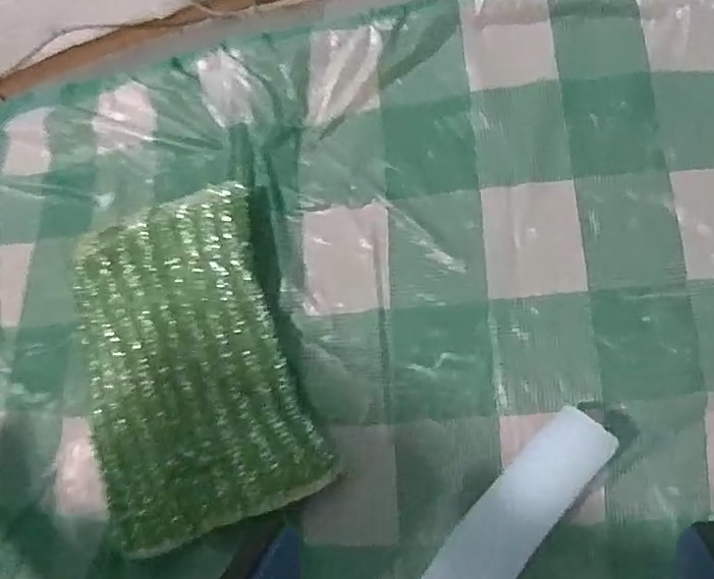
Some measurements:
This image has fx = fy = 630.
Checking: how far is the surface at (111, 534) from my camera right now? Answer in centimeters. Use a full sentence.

The distance between the lens and the surface at (111, 534) is 18.9 centimeters.

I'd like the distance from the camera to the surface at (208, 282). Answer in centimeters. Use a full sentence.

The distance between the lens and the surface at (208, 282) is 19.4 centimeters.

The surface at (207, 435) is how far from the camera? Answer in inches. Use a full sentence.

In camera coordinates, the surface at (207, 435) has a depth of 7.0 inches.

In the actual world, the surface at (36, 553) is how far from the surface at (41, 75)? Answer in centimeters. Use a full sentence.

The actual distance between the surface at (36, 553) and the surface at (41, 75) is close to 100.7 centimeters.

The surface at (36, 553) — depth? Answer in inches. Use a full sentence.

The distance from the camera to the surface at (36, 553) is 7.6 inches.

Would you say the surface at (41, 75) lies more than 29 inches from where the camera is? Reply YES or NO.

YES

